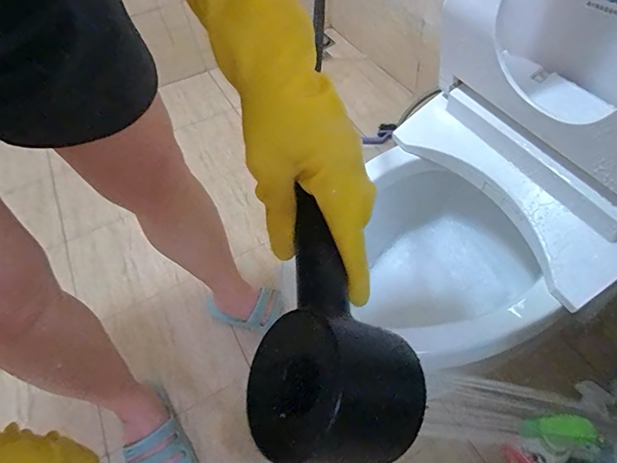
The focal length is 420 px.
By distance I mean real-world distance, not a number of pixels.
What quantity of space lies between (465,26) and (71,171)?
127.7 centimetres

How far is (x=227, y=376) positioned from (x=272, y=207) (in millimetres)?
710

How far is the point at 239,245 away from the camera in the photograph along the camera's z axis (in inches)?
43.52

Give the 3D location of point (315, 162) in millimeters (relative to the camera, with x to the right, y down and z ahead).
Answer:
(5, -44, 270)

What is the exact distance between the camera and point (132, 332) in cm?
100.5

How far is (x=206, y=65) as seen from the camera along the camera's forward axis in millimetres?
1600

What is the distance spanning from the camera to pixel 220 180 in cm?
124.3

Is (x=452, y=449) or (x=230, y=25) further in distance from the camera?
(x=452, y=449)

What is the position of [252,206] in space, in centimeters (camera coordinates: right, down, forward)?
(-15.4, -7.1, 119.0)

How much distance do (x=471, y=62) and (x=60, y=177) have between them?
127.7cm

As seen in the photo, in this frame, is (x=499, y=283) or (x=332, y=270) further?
(x=499, y=283)

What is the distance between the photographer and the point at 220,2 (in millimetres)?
273

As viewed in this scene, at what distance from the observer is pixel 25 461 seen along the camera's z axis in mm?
351

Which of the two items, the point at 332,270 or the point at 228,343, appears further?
the point at 228,343

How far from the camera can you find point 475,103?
0.60 meters

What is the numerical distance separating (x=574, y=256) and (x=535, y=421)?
0.26m

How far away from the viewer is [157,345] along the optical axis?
0.98m

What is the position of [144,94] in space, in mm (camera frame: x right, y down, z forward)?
(-203, -171, 543)

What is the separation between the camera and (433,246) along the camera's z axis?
2.425 feet

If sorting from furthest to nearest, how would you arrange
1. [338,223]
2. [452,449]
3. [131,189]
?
[452,449] → [131,189] → [338,223]

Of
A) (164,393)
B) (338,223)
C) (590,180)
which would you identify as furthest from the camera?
(164,393)

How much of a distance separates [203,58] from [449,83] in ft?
3.94

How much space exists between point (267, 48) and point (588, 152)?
38.9 cm
